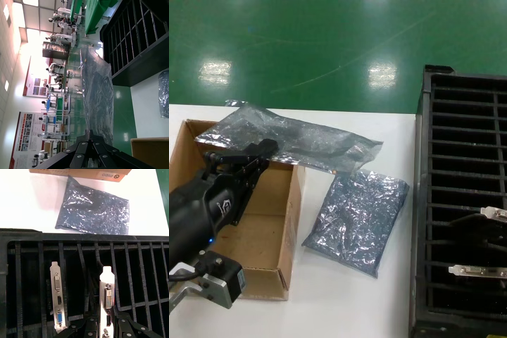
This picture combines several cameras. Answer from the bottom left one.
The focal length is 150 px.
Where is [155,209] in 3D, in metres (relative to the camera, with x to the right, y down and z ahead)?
(0.283, -0.174, 0.580)

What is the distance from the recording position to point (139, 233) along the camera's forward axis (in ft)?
1.753

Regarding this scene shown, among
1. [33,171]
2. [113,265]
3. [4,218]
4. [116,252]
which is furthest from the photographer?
[33,171]

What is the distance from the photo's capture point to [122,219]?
0.508 m

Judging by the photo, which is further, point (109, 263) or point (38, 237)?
point (109, 263)

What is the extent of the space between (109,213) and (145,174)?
0.895ft

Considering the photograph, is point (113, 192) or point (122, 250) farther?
point (113, 192)

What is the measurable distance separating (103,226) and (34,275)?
0.823 ft

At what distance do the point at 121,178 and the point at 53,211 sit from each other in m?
0.265

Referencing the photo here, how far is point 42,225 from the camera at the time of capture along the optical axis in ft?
1.432

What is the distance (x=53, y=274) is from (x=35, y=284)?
10.8 cm

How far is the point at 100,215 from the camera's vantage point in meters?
0.484

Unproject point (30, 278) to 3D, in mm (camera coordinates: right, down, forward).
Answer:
(-120, 56, 357)

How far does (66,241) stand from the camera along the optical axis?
30.4 centimetres

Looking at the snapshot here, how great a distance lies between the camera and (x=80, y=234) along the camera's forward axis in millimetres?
312

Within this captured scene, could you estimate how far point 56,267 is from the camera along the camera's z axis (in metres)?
0.279

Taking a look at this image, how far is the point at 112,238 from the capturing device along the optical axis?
0.330 metres

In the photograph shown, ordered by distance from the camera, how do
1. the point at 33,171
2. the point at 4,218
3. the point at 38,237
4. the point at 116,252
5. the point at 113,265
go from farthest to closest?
the point at 33,171 → the point at 4,218 → the point at 116,252 → the point at 113,265 → the point at 38,237

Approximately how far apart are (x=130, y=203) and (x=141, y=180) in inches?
4.97

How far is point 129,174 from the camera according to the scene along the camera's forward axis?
56.6 cm

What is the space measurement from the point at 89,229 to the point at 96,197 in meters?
0.115

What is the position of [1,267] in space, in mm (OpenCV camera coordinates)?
(-132, 23, 254)
